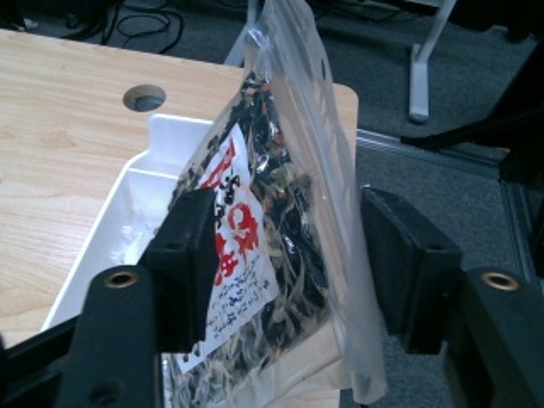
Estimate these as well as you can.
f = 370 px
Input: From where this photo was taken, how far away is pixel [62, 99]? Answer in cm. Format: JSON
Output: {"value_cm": 41.4}
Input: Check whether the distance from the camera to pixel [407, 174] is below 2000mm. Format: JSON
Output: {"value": true}
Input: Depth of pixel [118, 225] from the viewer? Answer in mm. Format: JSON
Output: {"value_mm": 295}
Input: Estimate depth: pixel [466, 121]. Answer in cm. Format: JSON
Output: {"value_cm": 140.9}
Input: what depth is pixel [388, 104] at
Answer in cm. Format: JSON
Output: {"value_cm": 142.4}
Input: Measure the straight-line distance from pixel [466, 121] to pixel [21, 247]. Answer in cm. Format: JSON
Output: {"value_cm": 149.0}
